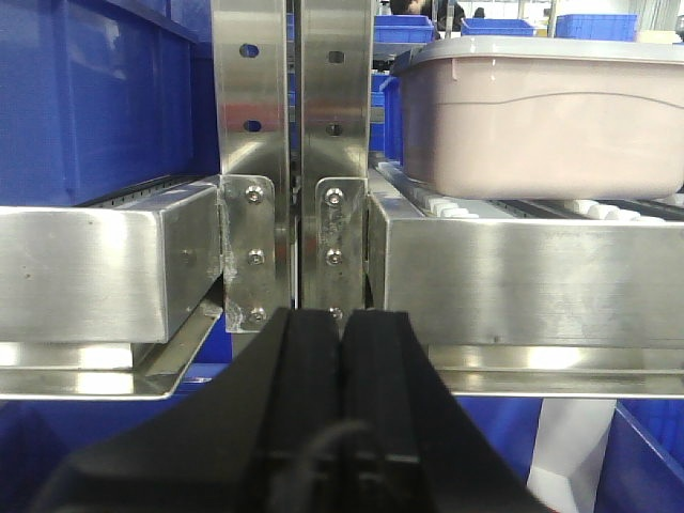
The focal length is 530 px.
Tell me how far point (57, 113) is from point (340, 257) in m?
0.225

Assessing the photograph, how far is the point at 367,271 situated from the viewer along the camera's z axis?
0.389 m

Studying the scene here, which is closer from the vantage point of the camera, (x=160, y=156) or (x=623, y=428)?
(x=160, y=156)

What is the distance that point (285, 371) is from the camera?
0.290 feet

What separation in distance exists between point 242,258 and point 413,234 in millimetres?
148

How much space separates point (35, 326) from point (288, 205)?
0.168 m

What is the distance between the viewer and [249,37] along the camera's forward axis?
0.353 meters

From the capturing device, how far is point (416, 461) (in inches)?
2.59

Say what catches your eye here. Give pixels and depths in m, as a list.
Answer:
- pale pinkish-white rounded plastic bin [545, 119]: 0.473 m

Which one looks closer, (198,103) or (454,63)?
(454,63)

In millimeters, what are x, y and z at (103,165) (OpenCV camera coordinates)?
(-188, -57, 443)

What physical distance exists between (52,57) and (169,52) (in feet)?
0.786

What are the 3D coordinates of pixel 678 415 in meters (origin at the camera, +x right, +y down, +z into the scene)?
(0.535, 0.279, 0.816)

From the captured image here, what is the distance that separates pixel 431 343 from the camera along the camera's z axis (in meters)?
0.287

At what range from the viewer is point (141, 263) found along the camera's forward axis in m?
0.265

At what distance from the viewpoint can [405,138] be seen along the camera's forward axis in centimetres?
59.5

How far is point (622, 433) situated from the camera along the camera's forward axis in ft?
2.847

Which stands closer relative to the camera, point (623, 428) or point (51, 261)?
point (51, 261)
